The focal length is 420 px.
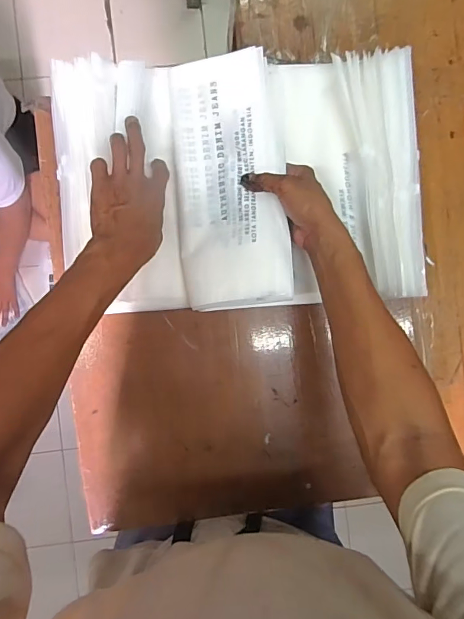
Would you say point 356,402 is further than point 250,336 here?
No

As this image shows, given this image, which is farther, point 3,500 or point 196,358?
point 196,358

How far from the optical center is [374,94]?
0.51 meters

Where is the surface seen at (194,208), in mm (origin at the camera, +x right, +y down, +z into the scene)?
(-47, -128, 531)

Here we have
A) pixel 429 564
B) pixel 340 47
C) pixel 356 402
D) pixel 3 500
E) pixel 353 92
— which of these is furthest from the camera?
pixel 340 47

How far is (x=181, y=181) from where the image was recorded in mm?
536

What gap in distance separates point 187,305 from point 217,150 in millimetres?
201

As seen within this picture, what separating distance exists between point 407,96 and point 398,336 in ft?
1.01

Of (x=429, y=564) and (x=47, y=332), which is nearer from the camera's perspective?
(x=429, y=564)

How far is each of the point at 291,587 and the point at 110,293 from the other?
306 millimetres

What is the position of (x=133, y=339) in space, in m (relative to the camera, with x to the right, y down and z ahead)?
(-0.131, 0.040, 0.560)

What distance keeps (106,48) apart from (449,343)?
131.6 cm

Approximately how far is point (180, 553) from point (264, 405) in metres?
0.20

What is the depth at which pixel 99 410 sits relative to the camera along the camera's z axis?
0.56m

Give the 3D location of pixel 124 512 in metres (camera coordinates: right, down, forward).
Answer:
(-0.142, 0.268, 0.557)

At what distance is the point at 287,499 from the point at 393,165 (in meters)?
0.45

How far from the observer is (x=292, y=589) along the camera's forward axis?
1.090 ft

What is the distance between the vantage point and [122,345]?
1.836 ft

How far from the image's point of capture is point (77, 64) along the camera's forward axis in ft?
1.66

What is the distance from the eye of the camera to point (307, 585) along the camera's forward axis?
1.107 ft

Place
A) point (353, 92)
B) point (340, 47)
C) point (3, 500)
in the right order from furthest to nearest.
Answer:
1. point (340, 47)
2. point (353, 92)
3. point (3, 500)

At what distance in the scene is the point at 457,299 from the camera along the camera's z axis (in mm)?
591

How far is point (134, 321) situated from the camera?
1.830 feet
